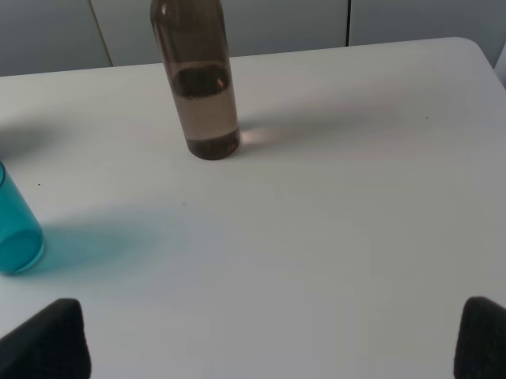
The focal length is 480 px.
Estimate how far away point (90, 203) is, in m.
0.505
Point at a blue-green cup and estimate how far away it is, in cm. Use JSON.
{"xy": [21, 242], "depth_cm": 41.3}
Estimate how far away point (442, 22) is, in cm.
73.9
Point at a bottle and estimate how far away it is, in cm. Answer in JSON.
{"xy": [188, 27], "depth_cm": 41.0}
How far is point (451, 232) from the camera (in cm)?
44.9
